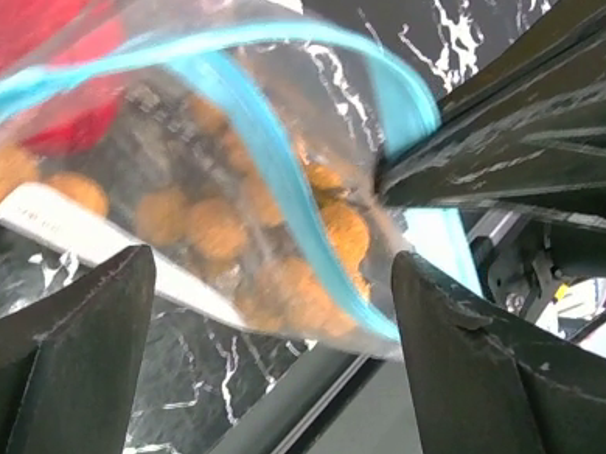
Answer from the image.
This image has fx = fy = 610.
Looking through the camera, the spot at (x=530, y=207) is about 15.3 centimetres away.
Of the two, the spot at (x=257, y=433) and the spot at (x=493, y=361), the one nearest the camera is the spot at (x=493, y=361).
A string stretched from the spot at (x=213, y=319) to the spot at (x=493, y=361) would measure 22.6 centimetres.
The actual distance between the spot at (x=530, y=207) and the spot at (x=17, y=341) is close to 12.0 centimetres.
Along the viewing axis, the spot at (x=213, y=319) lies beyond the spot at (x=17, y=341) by 21.6 centimetres.
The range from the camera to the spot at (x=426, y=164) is 14.0 centimetres.
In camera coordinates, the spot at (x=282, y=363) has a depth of 32.9 centimetres.
